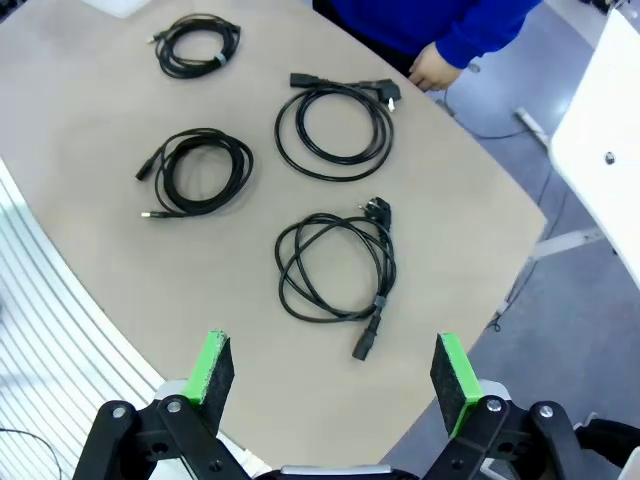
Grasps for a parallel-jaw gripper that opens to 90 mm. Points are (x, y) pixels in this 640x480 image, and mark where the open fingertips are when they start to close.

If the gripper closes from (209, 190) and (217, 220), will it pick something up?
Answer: Yes

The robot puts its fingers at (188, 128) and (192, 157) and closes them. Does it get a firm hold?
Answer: Yes

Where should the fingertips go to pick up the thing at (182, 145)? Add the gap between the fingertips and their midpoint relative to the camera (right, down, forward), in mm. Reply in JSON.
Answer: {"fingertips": [[186, 123], [192, 163]], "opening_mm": 68, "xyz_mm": [-192, -151, 491]}

